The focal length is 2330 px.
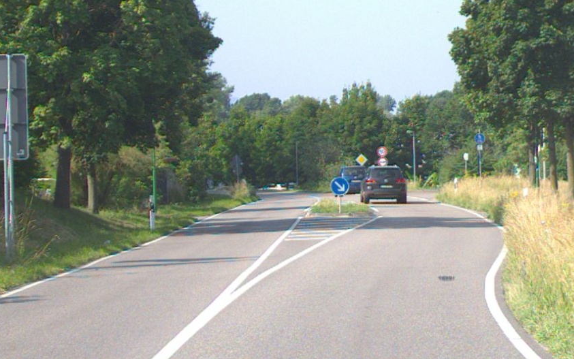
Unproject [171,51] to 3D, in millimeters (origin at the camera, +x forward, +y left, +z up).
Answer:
(61439, 3029, 3345)

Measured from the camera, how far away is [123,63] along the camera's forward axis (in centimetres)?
6078

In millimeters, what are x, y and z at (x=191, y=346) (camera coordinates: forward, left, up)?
(19633, 798, -1391)

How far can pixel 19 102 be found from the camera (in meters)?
39.7

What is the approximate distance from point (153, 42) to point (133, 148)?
7760 millimetres

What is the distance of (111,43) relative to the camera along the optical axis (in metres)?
62.9

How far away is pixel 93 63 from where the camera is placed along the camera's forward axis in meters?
60.9

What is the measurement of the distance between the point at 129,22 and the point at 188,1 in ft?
11.7

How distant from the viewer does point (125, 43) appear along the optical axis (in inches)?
2427

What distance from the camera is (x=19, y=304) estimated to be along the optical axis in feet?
90.5

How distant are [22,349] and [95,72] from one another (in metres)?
41.8

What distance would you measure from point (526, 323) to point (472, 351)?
393cm

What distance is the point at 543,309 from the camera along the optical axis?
24488 millimetres

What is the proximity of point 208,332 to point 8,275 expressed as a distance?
11.6 meters

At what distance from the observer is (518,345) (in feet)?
65.1

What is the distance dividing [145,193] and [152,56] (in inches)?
653

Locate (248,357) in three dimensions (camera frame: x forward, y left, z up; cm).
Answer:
(1873, 30, -142)

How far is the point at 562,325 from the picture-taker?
21.2 meters
